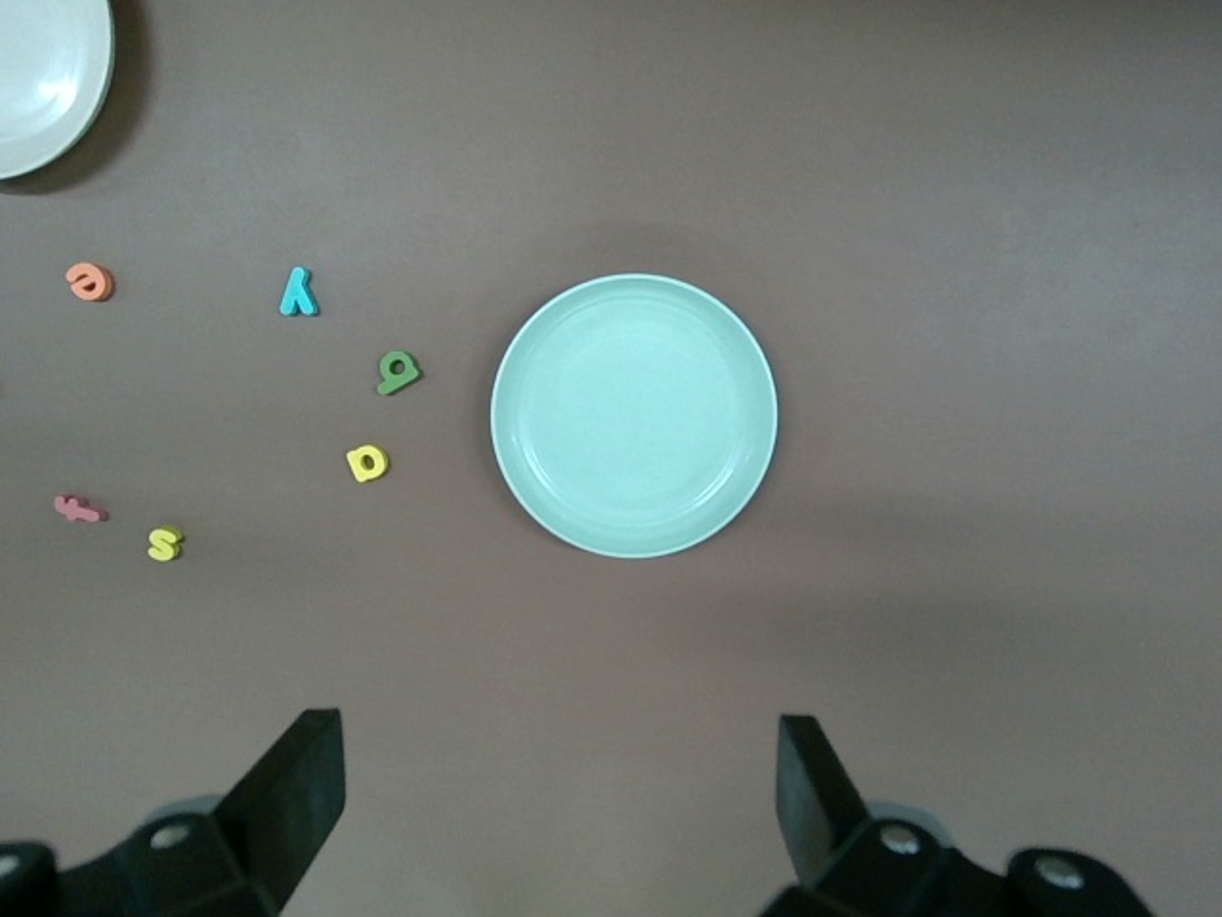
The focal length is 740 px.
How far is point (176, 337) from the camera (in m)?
0.53
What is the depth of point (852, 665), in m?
0.57
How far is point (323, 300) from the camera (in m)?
0.52
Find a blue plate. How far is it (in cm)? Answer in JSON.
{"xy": [634, 392], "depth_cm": 53.0}
